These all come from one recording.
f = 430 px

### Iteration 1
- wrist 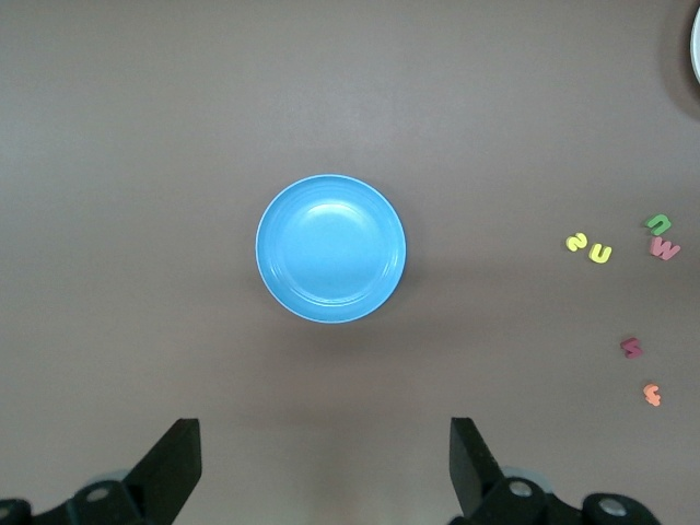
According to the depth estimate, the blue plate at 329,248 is 57.2 cm from the camera.

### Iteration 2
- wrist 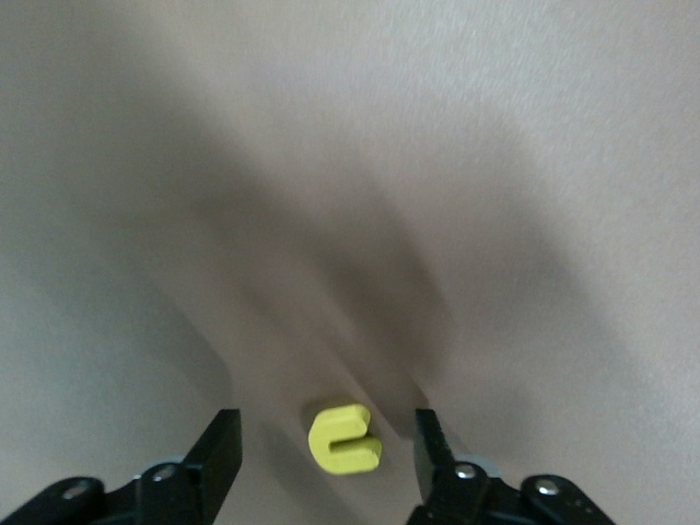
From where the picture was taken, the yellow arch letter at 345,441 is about 16.1 cm away.

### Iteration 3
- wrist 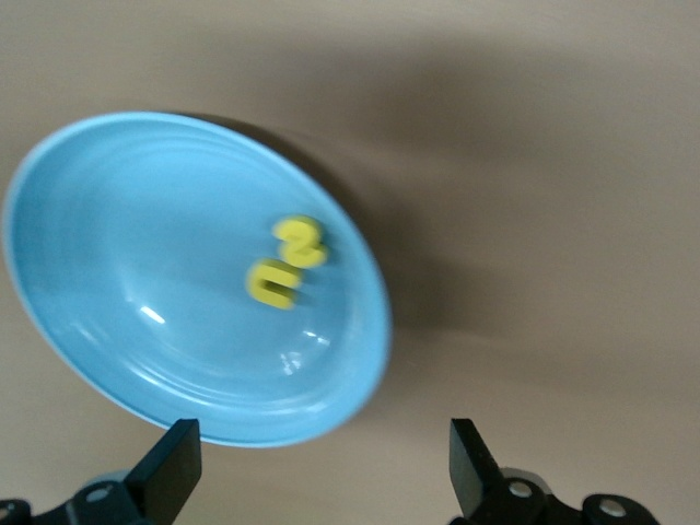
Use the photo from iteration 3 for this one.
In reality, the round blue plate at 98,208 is 19.3 cm wide.
